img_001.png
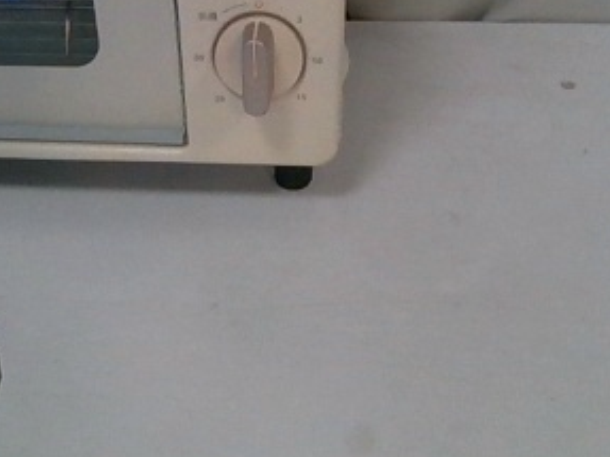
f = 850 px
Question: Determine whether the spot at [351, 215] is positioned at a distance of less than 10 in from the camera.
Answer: no

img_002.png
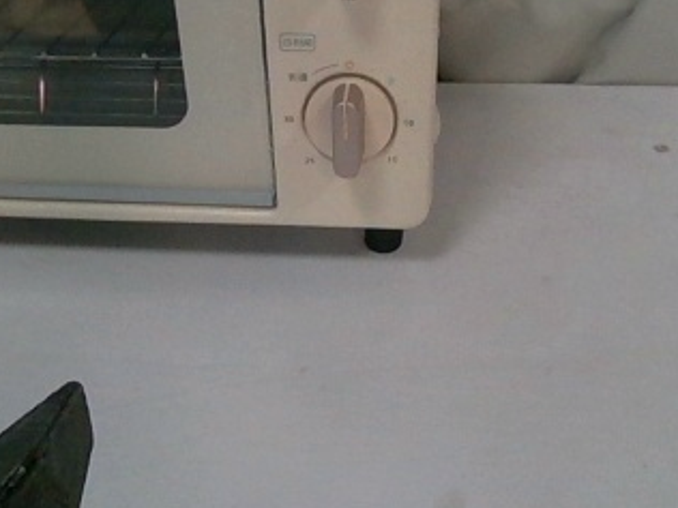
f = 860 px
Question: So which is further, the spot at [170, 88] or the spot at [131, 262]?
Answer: the spot at [131, 262]

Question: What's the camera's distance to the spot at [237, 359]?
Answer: 13 in

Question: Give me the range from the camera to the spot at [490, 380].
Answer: 13 in

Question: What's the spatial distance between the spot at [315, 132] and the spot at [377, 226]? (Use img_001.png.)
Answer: 2 in

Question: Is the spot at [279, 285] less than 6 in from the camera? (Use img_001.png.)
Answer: no

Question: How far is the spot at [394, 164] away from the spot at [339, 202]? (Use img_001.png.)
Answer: 2 in

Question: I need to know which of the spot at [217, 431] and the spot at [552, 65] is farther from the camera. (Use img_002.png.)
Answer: the spot at [552, 65]

